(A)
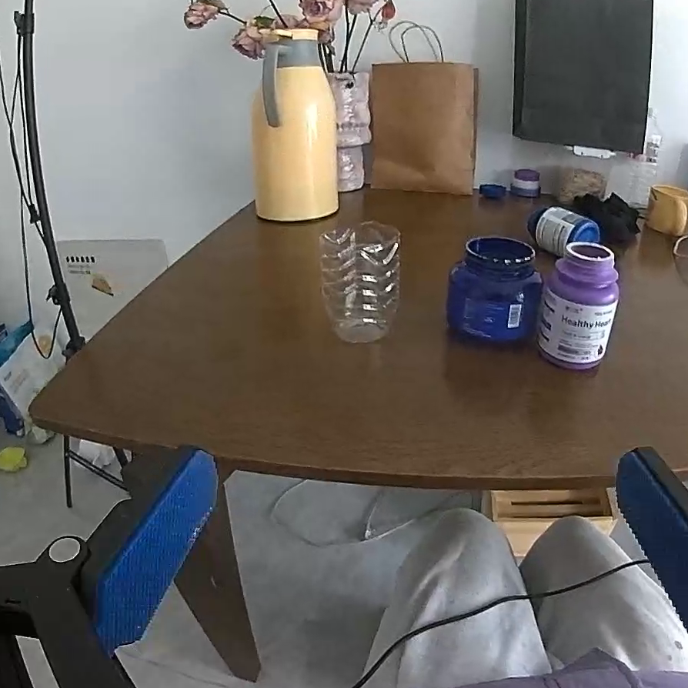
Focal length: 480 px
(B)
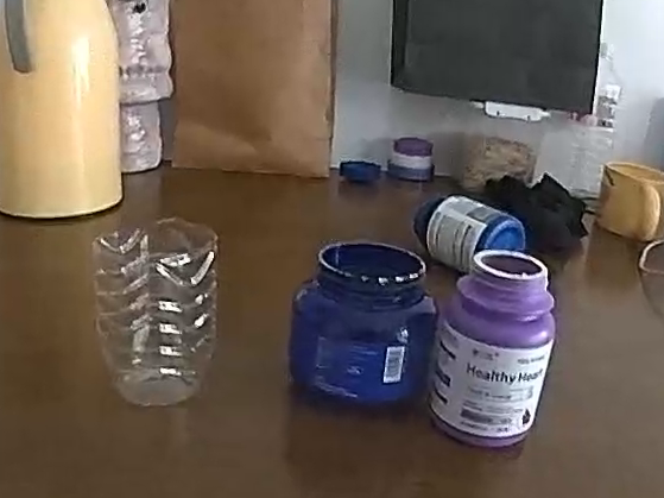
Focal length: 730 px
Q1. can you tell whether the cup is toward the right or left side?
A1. right

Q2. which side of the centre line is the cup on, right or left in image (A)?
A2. right

